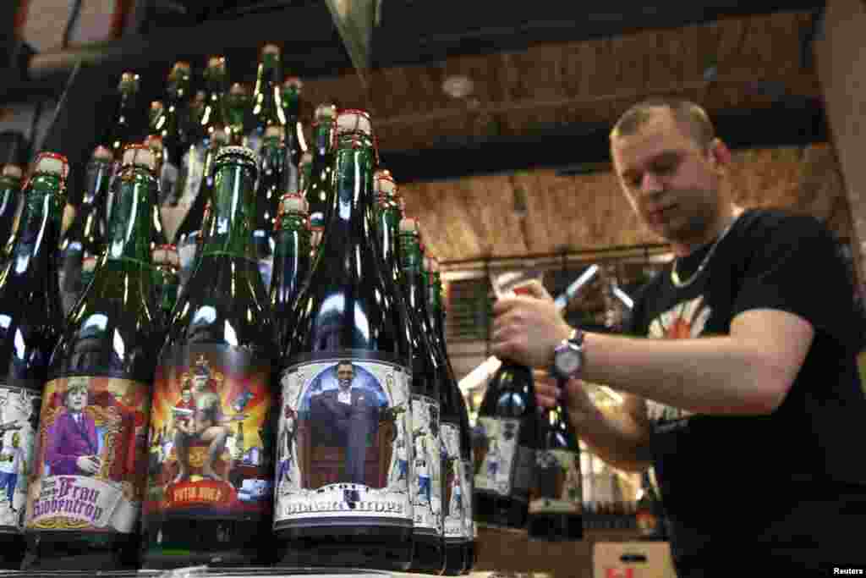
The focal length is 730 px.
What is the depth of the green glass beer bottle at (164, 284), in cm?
81.7
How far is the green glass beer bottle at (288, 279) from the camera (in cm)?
84.6
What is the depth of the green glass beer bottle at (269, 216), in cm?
103.2
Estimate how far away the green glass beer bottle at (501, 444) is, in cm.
104.8
